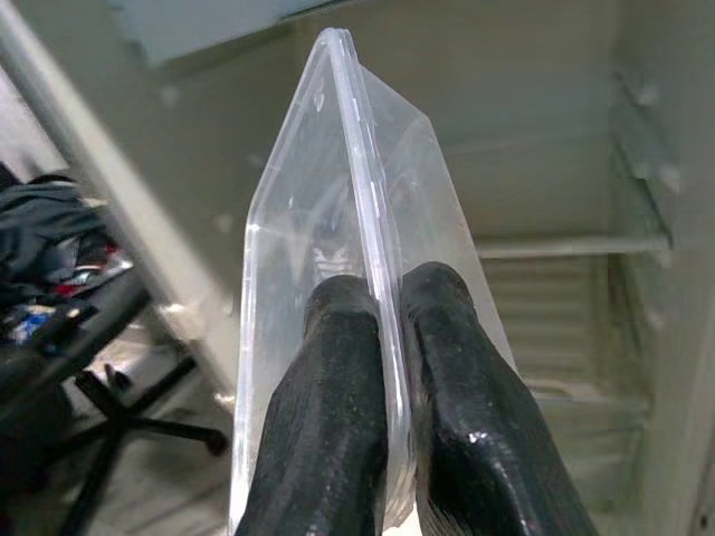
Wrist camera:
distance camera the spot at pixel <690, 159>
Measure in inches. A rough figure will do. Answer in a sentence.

The spot at pixel <690, 159> lies at roughly 11 inches from the camera.

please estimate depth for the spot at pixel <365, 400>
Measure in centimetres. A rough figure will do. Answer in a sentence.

Measured from the camera, the spot at pixel <365, 400> is 6 centimetres away.

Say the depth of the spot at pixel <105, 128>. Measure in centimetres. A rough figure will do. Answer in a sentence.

Relative to the camera, the spot at pixel <105, 128> sits at a depth of 35 centimetres.

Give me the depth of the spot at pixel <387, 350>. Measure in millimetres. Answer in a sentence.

In camera coordinates, the spot at pixel <387, 350> has a depth of 74 millimetres.

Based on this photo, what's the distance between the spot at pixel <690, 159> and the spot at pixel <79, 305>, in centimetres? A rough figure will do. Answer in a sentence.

The distance of the spot at pixel <690, 159> from the spot at pixel <79, 305> is about 97 centimetres.

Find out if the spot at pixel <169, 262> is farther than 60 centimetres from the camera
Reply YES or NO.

NO.

